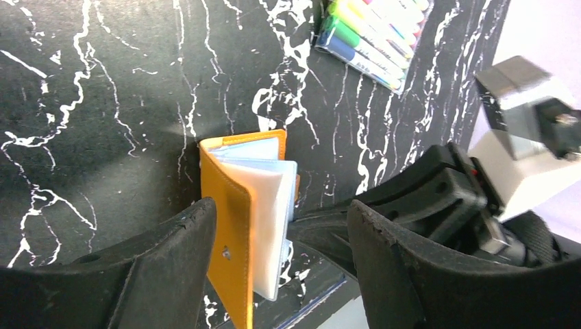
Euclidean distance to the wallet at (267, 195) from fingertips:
3.4 cm
